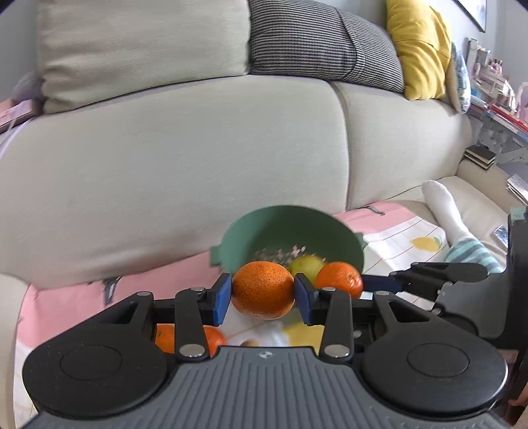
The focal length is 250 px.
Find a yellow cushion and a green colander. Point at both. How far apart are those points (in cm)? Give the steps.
Yellow cushion: at (420, 35), depth ≈ 50.9 cm
Green colander: at (272, 228), depth ≈ 41.7 cm
Offset in the image plane ≈ 79.3 cm
Depth offset = 50.9 − 41.7 = 9.2 cm
Straight-line distance = √(offset in the image plane² + depth offset²) = √(79.3² + 9.2²) = 79.8 cm
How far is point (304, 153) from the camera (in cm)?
48.1
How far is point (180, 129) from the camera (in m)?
0.371
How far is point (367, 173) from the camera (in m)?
0.580
